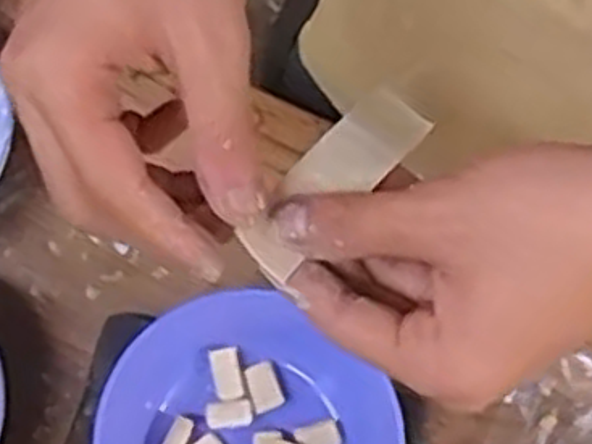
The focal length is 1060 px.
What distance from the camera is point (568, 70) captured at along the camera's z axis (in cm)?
42.1

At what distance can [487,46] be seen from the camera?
1.442 ft

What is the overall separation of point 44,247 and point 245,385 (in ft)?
0.48

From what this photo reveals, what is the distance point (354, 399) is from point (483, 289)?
0.26m

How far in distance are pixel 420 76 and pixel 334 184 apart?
0.512 feet

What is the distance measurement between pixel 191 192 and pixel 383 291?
0.07m

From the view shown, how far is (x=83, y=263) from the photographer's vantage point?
60.6 centimetres

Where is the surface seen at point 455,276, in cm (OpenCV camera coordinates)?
(4.7, 1.6, 31.3)

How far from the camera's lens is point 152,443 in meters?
0.55

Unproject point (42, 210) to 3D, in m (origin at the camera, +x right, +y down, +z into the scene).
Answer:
(-0.149, -0.007, 0.617)

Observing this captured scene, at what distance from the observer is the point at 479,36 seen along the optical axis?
43.7cm

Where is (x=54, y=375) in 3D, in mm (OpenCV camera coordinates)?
(-136, 86, 592)

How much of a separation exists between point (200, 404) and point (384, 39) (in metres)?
0.22

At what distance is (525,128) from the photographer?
476 mm

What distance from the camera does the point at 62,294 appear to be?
605 mm

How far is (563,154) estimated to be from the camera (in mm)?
307

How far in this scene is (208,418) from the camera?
21.93 inches
